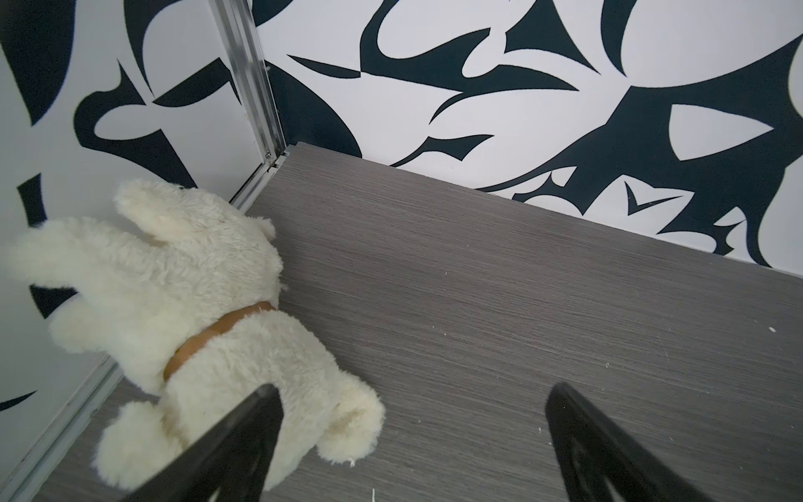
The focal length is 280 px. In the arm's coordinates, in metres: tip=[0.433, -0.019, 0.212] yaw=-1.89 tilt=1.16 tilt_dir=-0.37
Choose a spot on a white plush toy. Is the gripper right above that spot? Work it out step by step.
White plush toy: at (157, 288)
Where the gripper would land: (378, 454)
Offset right in the image ≈ -0.162 m
Offset up in the image ≈ 0.077 m
Image right, in the arm's axes = (cos(yaw), sin(yaw)) = (cos(-1.89), sin(-1.89)) = (-0.314, -0.949)
Image up, in the arm's axes = (-sin(yaw), cos(yaw)) = (0.949, -0.314)
Move = offset right × image right + offset up × image up = -0.162 × (-0.314, -0.949) + 0.077 × (0.949, -0.314) = (0.124, 0.130) m
Goal = tip + move = (0.433, -0.019) + (0.124, 0.130) = (0.557, 0.111) m
Distance to move = √(0.124² + 0.130²) = 0.180 m
Lined up (within 0.02 m)? 0.180 ≥ 0.02, so no
